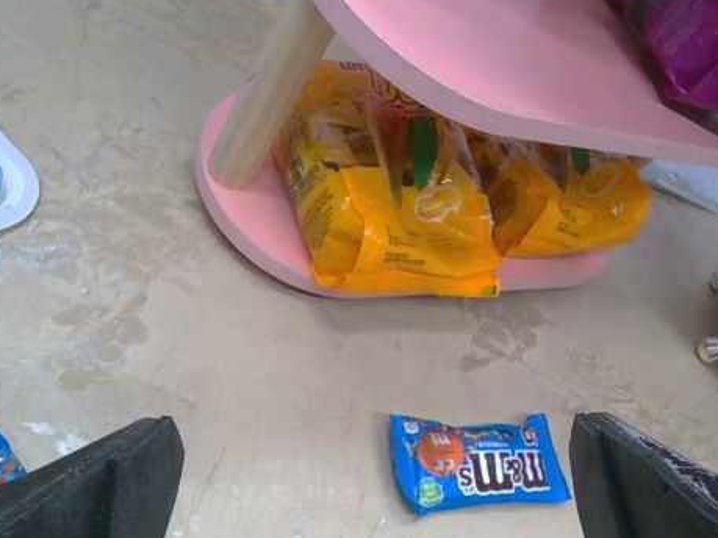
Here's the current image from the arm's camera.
<question>am i right that the spot at x=701, y=324 is further from camera than the spot at x=215, y=398
Reply YES or NO.</question>
<answer>YES</answer>
<question>What's the distance between the spot at x=701, y=324 and the spot at x=215, y=398? (Unit: cm) No need to be exact. Digits only.</question>
<answer>52</answer>
<question>Depth to the spot at x=596, y=327, please. (Unit: cm) No need to be exact. Digits only.</question>
<answer>59</answer>
<question>Tell me the distance between the spot at x=78, y=337 and the spot at x=194, y=373. (Unit: cm) No need to be exact. Digits only.</question>
<answer>6</answer>
<question>Order the spot at x=71, y=60 and the spot at x=78, y=337 by distance to the camera: which is closest?</question>
<answer>spot at x=78, y=337</answer>
<question>What's the distance between the spot at x=346, y=407 and the spot at x=71, y=60? (Unit: cm) No need to be exact. Digits only.</question>
<answer>30</answer>
<question>What is the distance between the camera and the spot at x=194, y=373? (Unit: cm) No need to be exact. Digits only.</question>
<answer>39</answer>
<question>Compute the depth of the spot at x=346, y=407 in camera coordinates. (Unit: cm) No need to be exact. Digits only.</question>
<answer>42</answer>
